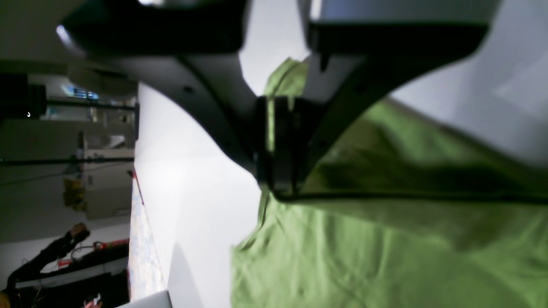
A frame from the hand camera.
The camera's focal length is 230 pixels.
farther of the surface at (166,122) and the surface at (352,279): The surface at (166,122)
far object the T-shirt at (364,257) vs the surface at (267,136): The T-shirt at (364,257)
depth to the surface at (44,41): 1494 millimeters
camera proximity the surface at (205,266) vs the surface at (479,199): The surface at (479,199)
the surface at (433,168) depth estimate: 121 millimeters
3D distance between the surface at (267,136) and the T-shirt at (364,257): 113 millimeters
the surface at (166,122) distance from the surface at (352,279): 565 millimeters
